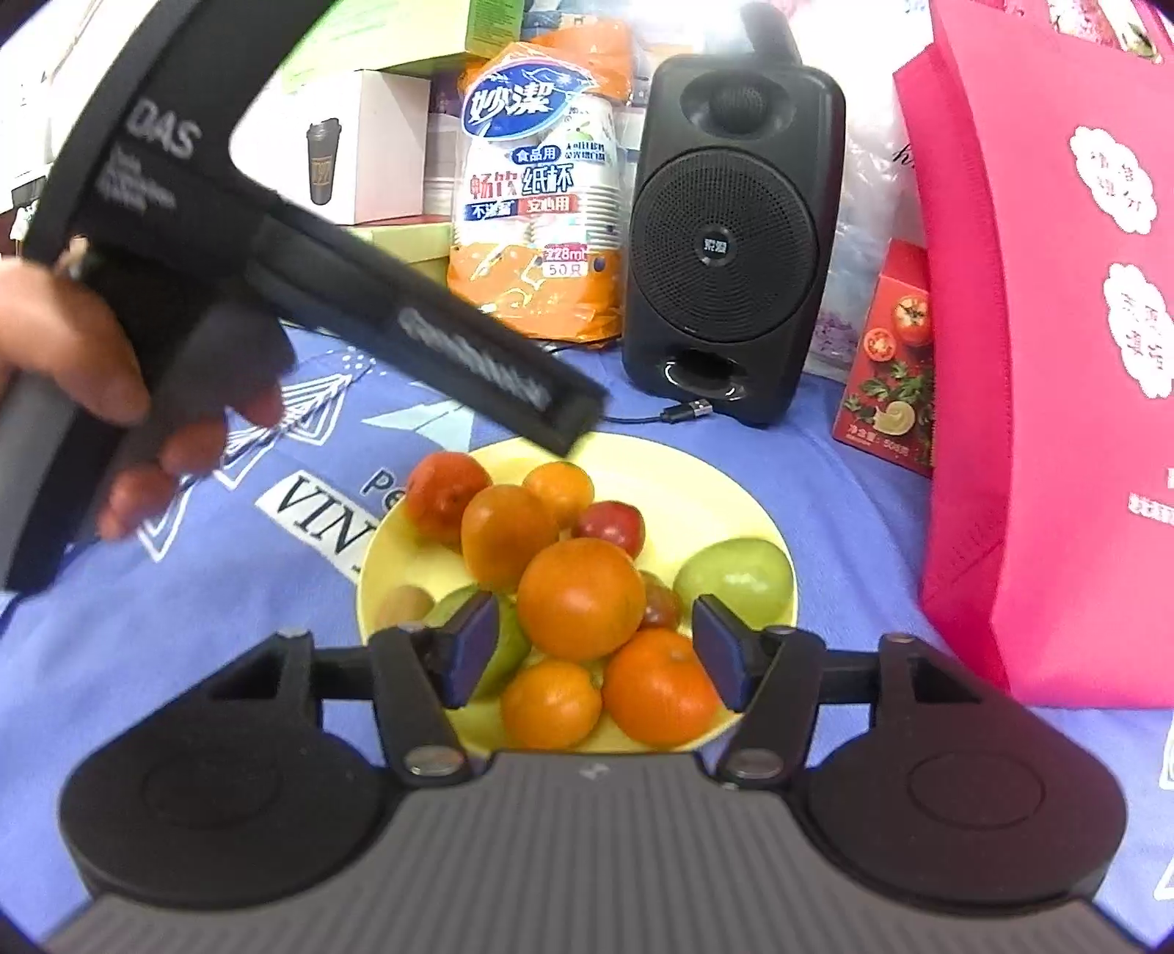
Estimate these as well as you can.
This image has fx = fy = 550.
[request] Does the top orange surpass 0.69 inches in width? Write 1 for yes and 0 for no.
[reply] 1
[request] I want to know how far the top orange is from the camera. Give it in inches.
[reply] 6.8 inches
